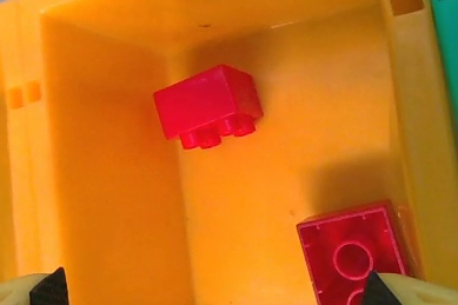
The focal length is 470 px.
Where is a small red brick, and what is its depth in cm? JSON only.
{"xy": [210, 106], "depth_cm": 17.2}
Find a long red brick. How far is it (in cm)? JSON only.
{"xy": [351, 283], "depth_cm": 15.9}
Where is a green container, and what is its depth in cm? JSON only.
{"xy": [451, 71], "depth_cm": 9.9}
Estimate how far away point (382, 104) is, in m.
0.175
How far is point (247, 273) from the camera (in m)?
0.196
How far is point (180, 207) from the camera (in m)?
0.205
